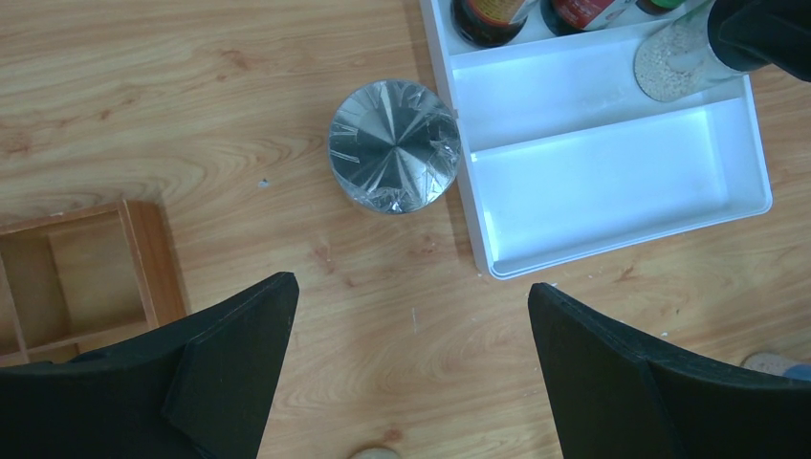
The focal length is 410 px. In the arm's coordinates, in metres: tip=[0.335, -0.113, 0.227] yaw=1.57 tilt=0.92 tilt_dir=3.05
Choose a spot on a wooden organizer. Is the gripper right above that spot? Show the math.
Wooden organizer: pixel (88, 276)
Going straight down, the gripper lands at: (384, 264)
Error right in the picture ≈ -0.239 m
Error up in the picture ≈ -0.012 m
Picture right, in the arm's axes = (cos(yaw), sin(yaw)) = (cos(1.57), sin(1.57)) = (0.001, 1.000)
Picture up, in the arm's axes = (-sin(yaw), cos(yaw)) = (-1.000, 0.001)
Move = error right · picture right + error up · picture up = -0.239 · (0.001, 1.000) + (-0.012) · (-1.000, 0.001) = (0.012, -0.239) m
Goal = tip + move = (0.335, -0.113) + (0.012, -0.239) = (0.347, -0.352) m
Distance to move = √(0.012² + (-0.239)²) = 0.239 m
Lined up (within 0.02 m)? 0.239 ≥ 0.02, so no
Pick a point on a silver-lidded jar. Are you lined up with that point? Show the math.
Silver-lidded jar: pixel (392, 142)
Going straight down, the gripper lands at: (384, 264)
Error right in the picture ≈ -0.004 m
Error up in the picture ≈ 0.067 m
Picture right, in the arm's axes = (cos(yaw), sin(yaw)) = (cos(1.57), sin(1.57)) = (0.001, 1.000)
Picture up, in the arm's axes = (-sin(yaw), cos(yaw)) = (-1.000, 0.001)
Move = error right · picture right + error up · picture up = -0.004 · (0.001, 1.000) + 0.067 · (-1.000, 0.001) = (-0.067, -0.004) m
Goal = tip + move = (0.335, -0.113) + (-0.067, -0.004) = (0.268, -0.117) m
Distance to move = √((-0.067)² + (-0.004)²) = 0.067 m
Lined up (within 0.02 m)? 0.067 ≥ 0.02, so no
